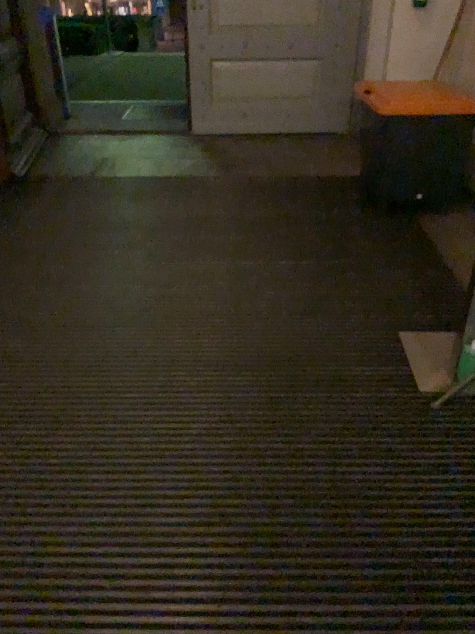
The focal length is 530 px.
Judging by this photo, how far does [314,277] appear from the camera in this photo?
112 inches

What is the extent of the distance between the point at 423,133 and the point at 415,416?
189 centimetres

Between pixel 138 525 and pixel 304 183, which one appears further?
pixel 304 183

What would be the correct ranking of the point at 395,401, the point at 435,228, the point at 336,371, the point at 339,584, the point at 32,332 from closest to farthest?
1. the point at 339,584
2. the point at 395,401
3. the point at 336,371
4. the point at 32,332
5. the point at 435,228

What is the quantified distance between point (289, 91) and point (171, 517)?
430 cm

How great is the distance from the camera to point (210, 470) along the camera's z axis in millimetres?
1733

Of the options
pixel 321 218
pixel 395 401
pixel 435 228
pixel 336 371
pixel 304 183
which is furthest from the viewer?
pixel 304 183

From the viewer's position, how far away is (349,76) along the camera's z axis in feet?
15.7

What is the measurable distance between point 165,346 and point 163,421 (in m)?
0.46

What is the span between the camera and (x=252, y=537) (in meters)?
1.52

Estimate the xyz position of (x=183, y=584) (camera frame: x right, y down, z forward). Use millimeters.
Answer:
(-141, 725, 1404)

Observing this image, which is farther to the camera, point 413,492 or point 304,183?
point 304,183

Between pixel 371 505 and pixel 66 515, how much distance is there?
0.92m

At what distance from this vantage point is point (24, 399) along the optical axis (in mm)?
2037

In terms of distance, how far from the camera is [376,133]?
322 centimetres

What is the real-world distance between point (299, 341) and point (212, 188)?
2.04 m

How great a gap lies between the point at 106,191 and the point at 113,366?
7.20 ft

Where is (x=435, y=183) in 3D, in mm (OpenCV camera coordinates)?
(1222, -778, 3258)

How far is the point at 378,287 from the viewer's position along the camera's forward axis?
108 inches

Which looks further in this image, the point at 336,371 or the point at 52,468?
the point at 336,371

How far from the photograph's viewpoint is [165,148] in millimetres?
4914

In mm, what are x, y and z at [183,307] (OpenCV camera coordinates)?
(-262, -15, 2600)

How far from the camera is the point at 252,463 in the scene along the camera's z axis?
1757mm
